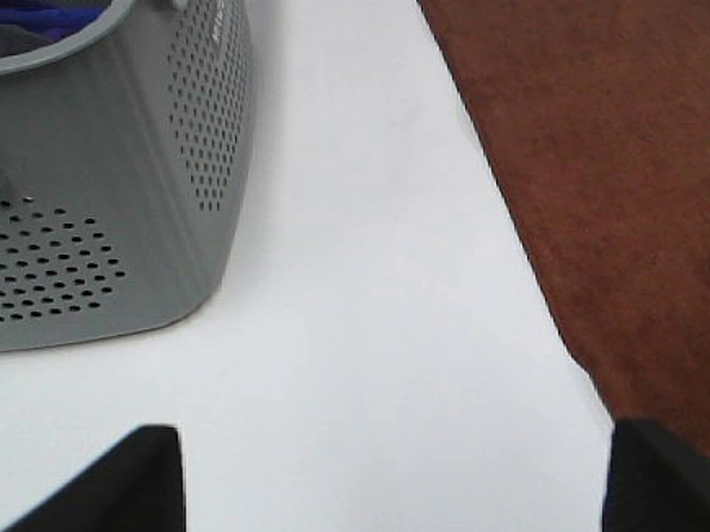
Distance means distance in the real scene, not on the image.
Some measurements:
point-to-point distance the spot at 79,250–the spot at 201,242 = 68 millimeters.
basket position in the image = 53,157
